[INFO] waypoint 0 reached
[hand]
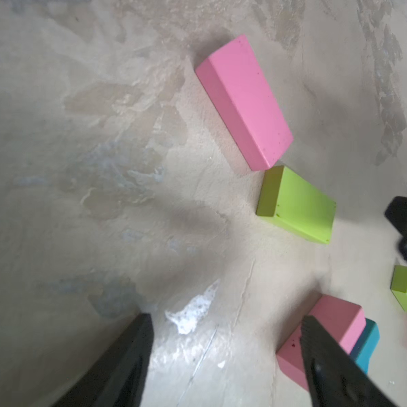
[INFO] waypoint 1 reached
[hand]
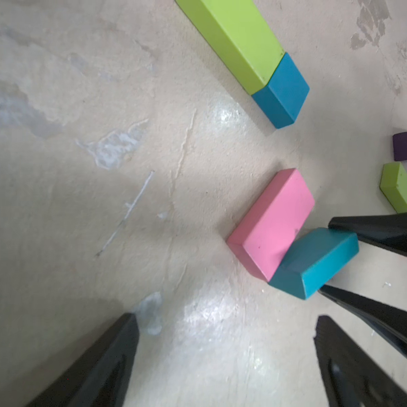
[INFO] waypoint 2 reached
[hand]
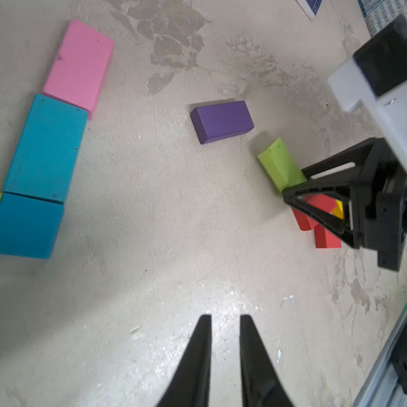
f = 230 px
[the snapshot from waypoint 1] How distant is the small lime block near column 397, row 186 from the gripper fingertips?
approx. 8.7 inches

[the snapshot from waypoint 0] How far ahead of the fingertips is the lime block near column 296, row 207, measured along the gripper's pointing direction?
approx. 2.0 inches

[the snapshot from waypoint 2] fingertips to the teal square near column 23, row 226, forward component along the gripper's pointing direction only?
approx. 1.7 inches

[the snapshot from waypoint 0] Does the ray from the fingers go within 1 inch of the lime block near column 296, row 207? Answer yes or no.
no

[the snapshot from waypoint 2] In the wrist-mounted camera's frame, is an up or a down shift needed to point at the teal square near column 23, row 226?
up

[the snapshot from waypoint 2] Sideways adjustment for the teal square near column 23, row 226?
left by 4.5 inches

